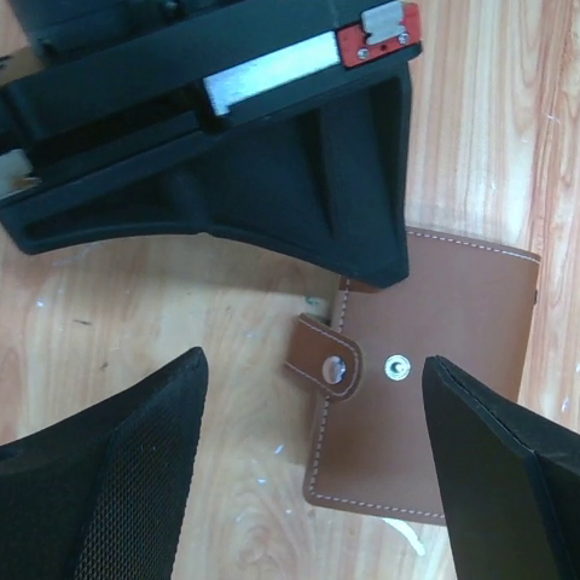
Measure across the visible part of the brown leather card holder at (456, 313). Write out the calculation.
Actual size ≈ 10.2 cm
Edges: (378, 515), (428, 231)
Size in the image = √((428 − 378)² + (515 − 231)²) = 288 px
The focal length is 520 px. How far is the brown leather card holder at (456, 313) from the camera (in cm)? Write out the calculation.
Distance = focal length × actual size ÷ size in the image = 520 × 10.2 ÷ 288 = 18.4 cm
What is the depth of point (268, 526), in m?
0.204
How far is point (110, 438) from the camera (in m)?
0.084
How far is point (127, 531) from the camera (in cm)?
8.8
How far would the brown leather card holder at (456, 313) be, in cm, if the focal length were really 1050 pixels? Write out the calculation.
Distance = focal length × actual size ÷ size in the image = 1050 × 10.2 ÷ 288 = 37.2 cm
